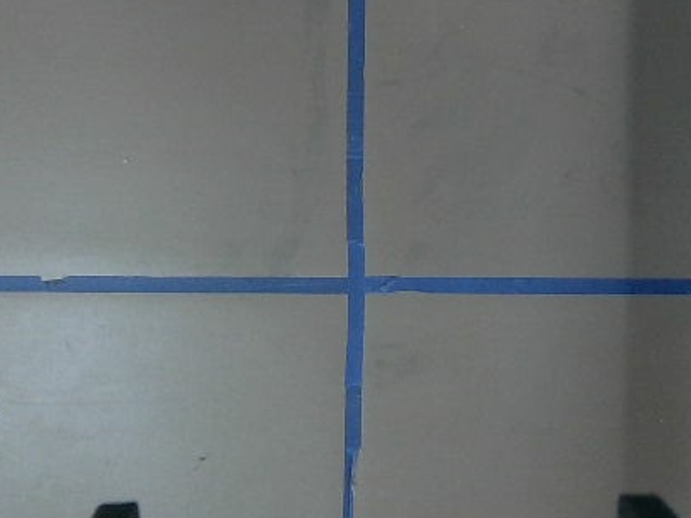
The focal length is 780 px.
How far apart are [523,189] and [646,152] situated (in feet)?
0.244

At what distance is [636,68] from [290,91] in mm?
202

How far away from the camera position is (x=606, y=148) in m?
0.464

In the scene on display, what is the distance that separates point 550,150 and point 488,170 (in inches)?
1.50

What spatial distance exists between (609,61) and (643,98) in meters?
0.029

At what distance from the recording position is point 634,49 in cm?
45.5

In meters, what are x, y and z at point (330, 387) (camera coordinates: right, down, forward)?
(-0.009, 0.079, 0.485)

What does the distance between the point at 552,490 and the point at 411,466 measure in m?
0.089

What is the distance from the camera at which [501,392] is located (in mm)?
487

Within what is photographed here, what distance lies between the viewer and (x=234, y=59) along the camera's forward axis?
1.486 feet

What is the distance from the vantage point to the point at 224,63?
0.453 m

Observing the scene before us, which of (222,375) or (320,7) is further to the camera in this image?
(222,375)

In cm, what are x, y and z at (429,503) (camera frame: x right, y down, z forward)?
(5.2, 15.3, 49.7)

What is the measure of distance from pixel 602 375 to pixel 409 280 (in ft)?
0.434

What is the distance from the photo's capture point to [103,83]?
0.454m

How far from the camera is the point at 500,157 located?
46.4 centimetres

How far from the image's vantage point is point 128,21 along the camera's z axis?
0.448 meters

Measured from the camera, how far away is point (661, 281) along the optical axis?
1.565 feet

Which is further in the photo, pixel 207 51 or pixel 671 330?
pixel 671 330

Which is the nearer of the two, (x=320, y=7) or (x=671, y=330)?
(x=320, y=7)

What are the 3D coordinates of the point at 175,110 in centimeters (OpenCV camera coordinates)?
(-10.0, -8.8, 45.7)
